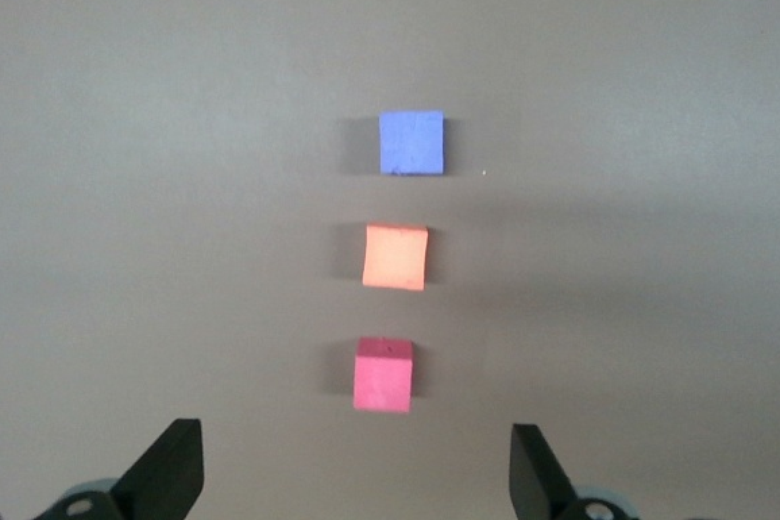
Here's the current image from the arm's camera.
Query: Camera-to-orange block range in mm? Number only.
Result: 528
Query: If I want the fingers aimed exactly at the orange block, how do I shift them without going forward in mm? Number only. Count left and up as positive.
Result: [-16, 37]
